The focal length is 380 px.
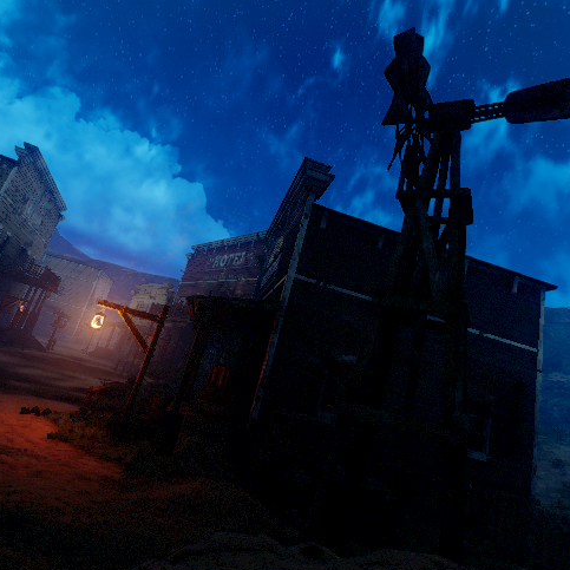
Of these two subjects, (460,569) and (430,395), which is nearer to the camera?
(460,569)

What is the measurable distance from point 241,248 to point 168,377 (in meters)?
13.3

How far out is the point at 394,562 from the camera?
178 centimetres

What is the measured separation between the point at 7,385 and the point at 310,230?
11.0 m

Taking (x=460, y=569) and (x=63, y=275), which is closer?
(x=460, y=569)

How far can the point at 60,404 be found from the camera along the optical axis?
11.8 m

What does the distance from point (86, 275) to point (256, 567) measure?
2439 inches

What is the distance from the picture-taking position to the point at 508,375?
436 inches

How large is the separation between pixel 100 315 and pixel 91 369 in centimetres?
1844

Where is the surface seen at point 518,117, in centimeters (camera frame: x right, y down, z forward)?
(355, -256, 555)

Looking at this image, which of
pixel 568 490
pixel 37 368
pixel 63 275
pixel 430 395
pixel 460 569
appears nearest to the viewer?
pixel 460 569

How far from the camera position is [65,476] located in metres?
6.37

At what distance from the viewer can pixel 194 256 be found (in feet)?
125

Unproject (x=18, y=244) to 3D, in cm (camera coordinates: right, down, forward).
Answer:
(-2073, -323, 2948)

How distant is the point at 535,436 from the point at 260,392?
26.1ft

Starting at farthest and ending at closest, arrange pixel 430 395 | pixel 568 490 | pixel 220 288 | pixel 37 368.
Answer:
1. pixel 220 288
2. pixel 568 490
3. pixel 37 368
4. pixel 430 395

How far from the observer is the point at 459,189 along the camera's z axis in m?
5.12

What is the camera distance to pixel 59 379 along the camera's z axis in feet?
55.5

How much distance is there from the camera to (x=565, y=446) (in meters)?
32.4

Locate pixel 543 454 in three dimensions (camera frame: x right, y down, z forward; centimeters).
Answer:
(1993, 1295, 2971)

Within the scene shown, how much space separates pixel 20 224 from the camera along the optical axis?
28.4 m

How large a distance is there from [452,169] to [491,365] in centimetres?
768

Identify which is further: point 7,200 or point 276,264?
point 7,200
